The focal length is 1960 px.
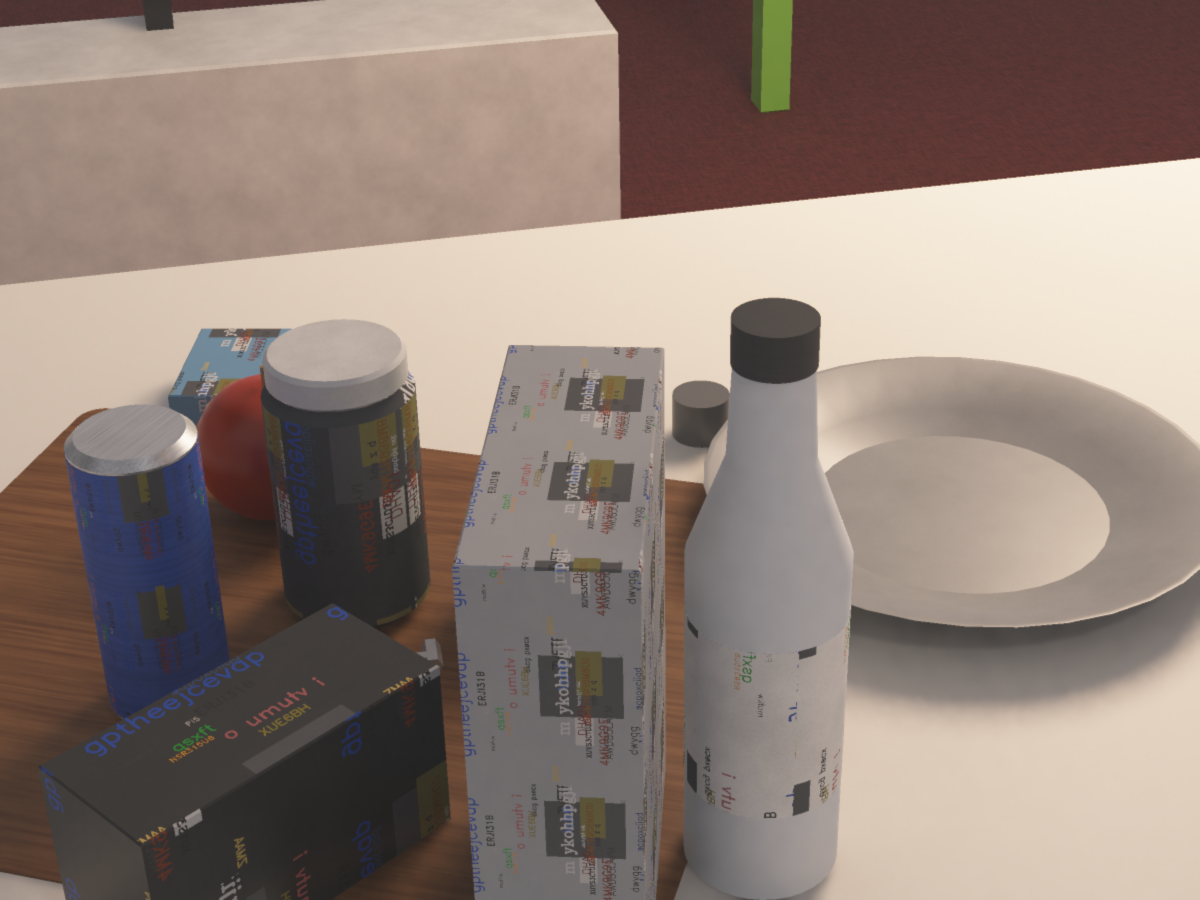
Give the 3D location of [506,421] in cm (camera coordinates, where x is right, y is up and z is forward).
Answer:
(-3.2, 1.0, 66.5)

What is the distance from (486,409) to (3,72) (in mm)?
1525

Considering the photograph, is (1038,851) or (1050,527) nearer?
(1038,851)

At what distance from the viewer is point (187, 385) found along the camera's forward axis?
1.048 meters

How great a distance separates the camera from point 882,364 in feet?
3.489

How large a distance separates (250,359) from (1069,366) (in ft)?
1.502

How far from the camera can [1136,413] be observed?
3.328 ft

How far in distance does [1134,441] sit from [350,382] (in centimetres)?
41.6

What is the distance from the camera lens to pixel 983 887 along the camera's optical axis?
0.748 m

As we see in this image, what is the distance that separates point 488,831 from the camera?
0.642m

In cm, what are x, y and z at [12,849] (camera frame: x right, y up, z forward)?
(-23.2, -15.8, 77.5)

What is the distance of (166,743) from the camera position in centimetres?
70.8

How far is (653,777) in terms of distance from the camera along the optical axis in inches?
27.56

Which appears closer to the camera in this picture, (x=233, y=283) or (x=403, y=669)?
(x=403, y=669)

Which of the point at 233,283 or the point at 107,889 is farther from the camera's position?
the point at 233,283

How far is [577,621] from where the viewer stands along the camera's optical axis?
0.596 metres

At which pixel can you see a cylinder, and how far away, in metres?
(699,412), 1.026 metres

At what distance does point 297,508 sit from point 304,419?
0.046 metres

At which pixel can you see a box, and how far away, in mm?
[566, 627], 598 mm
